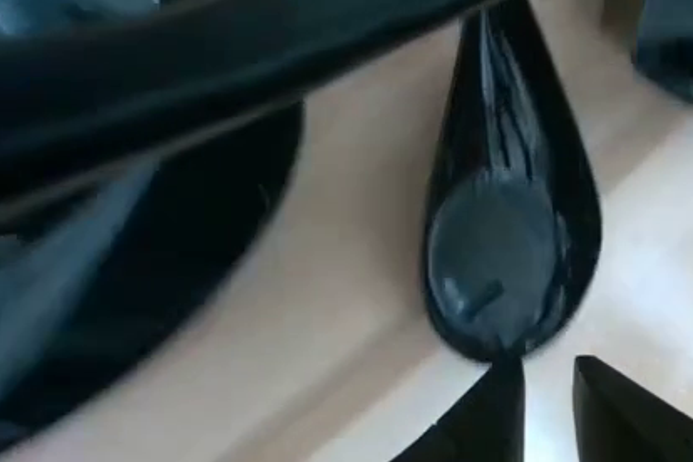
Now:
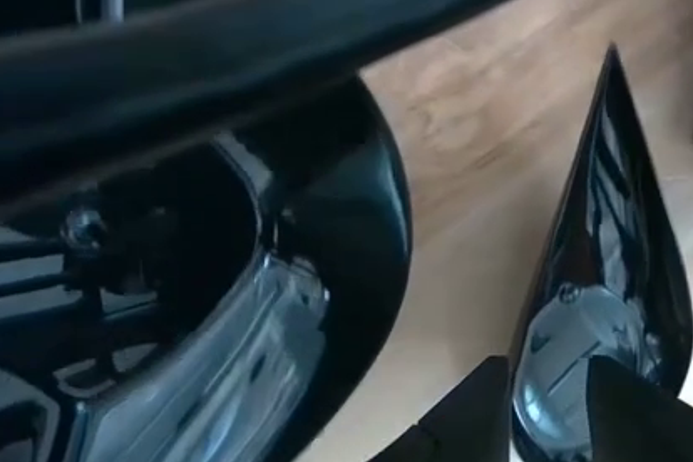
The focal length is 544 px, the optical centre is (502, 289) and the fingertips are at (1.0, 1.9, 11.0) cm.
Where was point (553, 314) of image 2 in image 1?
[461, 206]
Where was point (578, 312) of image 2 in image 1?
[487, 204]
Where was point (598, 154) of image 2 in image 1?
[489, 51]
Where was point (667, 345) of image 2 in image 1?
[574, 226]
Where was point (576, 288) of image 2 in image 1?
[482, 180]
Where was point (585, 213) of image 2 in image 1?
[482, 105]
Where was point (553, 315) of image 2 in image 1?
[460, 206]
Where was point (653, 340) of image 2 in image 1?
[562, 222]
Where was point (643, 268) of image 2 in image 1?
[543, 152]
